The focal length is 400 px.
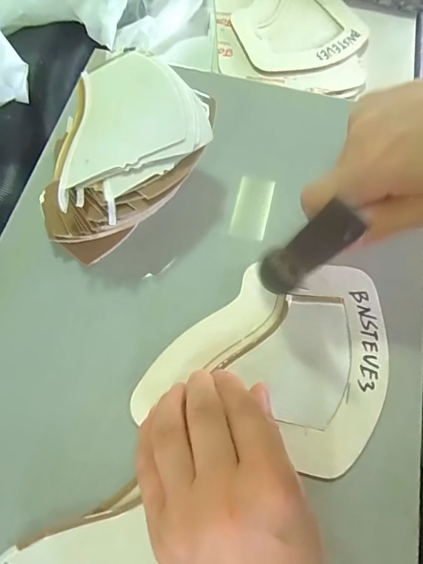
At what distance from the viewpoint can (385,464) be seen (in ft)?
0.754

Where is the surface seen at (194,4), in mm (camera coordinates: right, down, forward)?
(-16, -258, 374)

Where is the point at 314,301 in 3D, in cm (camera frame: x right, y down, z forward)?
(6.7, 1.2, 26.3)

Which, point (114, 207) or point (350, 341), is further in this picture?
point (350, 341)

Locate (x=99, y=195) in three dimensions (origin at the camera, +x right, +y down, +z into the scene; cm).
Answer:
(-6.4, -4.9, 23.1)

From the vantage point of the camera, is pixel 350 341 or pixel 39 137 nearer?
pixel 350 341

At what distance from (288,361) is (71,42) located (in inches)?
13.45

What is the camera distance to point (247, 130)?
0.324m

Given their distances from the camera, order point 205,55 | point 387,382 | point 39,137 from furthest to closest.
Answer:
point 205,55 > point 39,137 > point 387,382

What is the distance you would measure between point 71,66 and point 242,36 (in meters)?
0.159

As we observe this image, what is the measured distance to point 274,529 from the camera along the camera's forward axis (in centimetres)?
16.3

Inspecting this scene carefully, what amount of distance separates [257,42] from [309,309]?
0.267m

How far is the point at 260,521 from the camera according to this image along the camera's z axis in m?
0.163

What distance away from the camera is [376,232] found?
20.8 centimetres

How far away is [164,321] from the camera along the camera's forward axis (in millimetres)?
259

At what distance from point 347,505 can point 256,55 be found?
0.362m

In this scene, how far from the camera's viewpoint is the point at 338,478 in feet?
0.738

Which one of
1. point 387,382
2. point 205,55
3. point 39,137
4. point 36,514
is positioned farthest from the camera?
point 205,55

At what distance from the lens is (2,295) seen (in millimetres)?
255

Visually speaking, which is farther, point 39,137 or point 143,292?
point 39,137

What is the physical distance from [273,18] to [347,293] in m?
0.288

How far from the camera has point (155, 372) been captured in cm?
23.7

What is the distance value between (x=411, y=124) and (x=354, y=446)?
0.570ft
